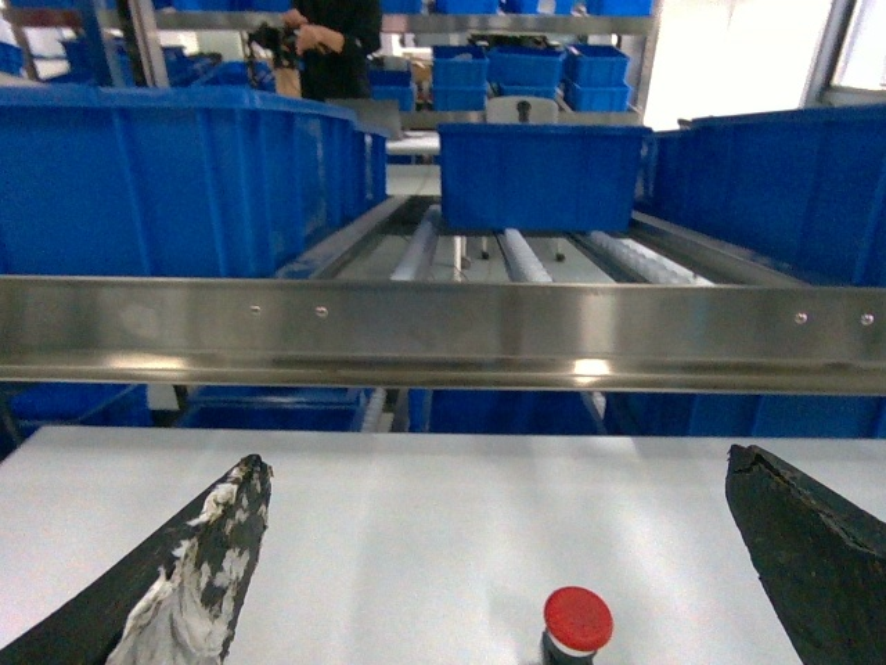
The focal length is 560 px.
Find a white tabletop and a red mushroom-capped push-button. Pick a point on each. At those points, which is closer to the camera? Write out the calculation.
White tabletop: at (414, 527), depth: about 46.0 cm
Red mushroom-capped push-button: at (576, 618), depth: about 30.9 cm
Comparison: 30.9 < 46.0
Answer: red mushroom-capped push-button
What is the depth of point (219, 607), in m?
0.08
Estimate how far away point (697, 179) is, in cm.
86.8
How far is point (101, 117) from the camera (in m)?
0.43
